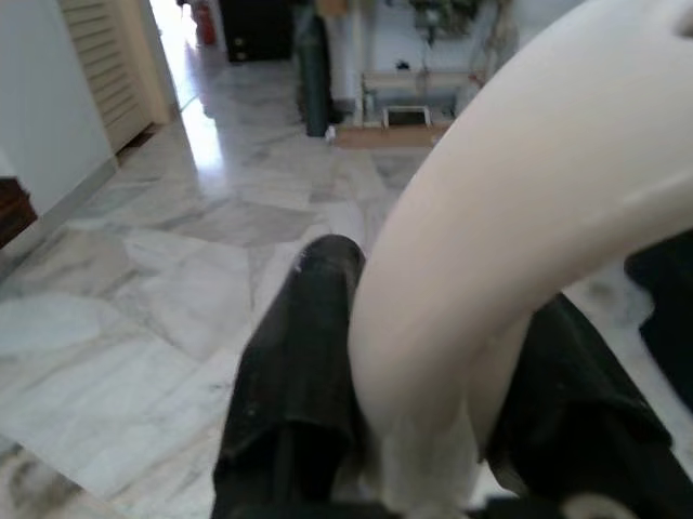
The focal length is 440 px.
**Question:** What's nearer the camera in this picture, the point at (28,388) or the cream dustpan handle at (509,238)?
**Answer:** cream dustpan handle at (509,238)

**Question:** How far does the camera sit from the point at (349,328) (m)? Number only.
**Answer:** 0.065

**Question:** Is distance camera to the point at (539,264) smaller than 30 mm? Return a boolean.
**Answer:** False

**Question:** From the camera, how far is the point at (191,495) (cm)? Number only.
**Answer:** 81.7

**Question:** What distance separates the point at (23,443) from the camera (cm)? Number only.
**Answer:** 91.4

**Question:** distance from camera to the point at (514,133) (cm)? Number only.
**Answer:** 6.1

